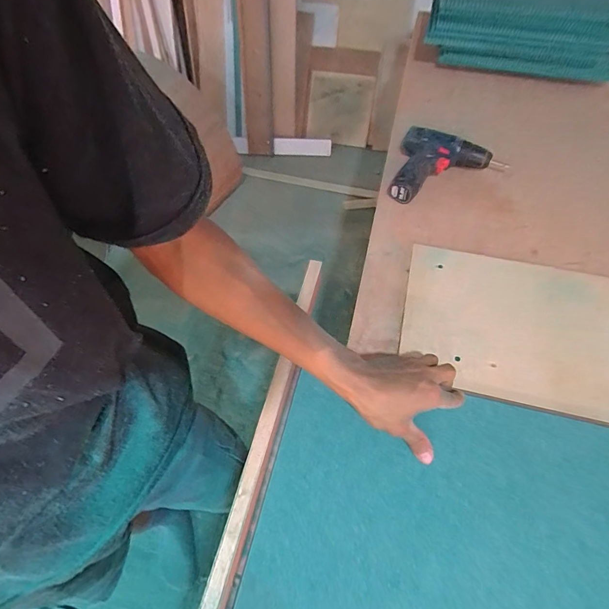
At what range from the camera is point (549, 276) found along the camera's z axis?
0.59 metres

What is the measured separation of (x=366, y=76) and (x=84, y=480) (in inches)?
80.16

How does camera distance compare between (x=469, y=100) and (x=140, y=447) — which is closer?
(x=140, y=447)

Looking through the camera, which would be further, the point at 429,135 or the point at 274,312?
the point at 429,135

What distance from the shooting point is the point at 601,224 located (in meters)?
0.65

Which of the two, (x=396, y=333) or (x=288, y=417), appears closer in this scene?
(x=288, y=417)

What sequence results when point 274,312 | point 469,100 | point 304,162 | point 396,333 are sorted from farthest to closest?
point 304,162
point 469,100
point 396,333
point 274,312

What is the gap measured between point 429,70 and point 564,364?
830 mm

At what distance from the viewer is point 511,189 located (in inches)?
27.89

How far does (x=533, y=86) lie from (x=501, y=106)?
7.5cm

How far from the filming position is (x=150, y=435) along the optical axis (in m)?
0.46

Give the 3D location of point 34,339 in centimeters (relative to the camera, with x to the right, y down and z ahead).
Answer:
(-16.2, 2.1, 22.9)

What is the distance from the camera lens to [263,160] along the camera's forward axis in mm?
2067

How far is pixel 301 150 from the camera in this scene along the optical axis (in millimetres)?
2035

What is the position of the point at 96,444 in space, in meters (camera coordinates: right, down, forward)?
(-0.204, 0.138, 0.376)

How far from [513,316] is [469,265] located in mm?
105

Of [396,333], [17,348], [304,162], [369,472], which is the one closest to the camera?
[17,348]

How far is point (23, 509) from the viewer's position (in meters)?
0.30

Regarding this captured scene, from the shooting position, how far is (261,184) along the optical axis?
6.547 ft

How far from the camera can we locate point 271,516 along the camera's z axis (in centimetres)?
41.3

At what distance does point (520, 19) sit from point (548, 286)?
0.59m

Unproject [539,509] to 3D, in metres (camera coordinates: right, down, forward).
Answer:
(0.252, 0.219, 0.408)

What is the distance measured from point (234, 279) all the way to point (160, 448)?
0.825ft
